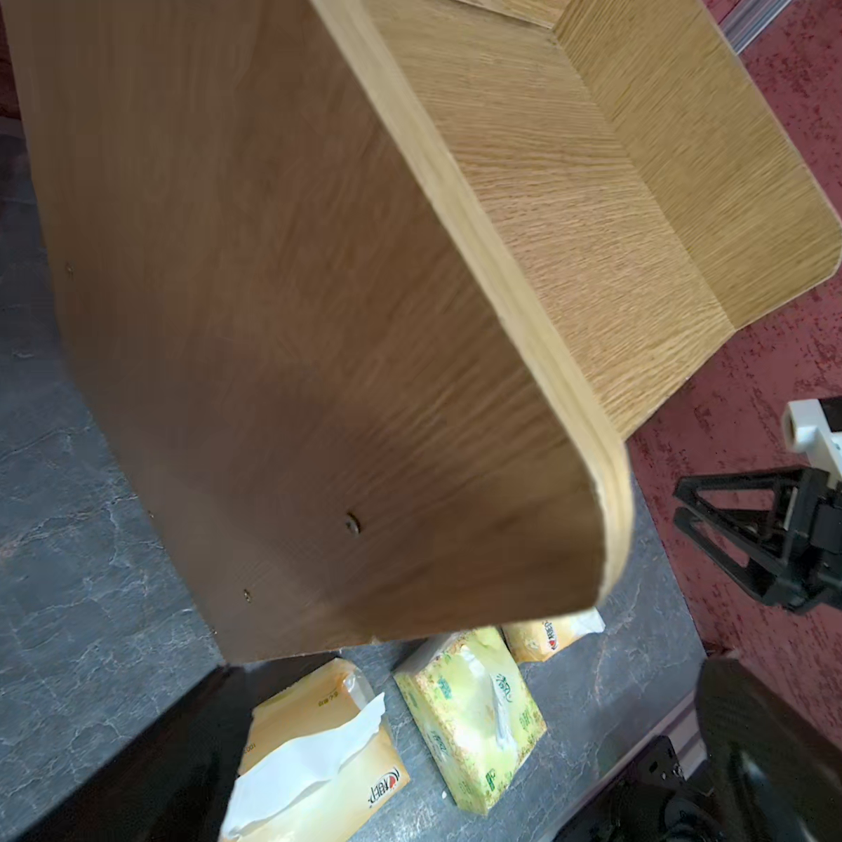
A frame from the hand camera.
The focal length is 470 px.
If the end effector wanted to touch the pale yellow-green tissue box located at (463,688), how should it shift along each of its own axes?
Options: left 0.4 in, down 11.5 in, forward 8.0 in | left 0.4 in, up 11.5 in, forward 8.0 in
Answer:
left 0.4 in, down 11.5 in, forward 8.0 in
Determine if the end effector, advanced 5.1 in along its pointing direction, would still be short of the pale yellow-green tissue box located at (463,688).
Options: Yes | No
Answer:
Yes
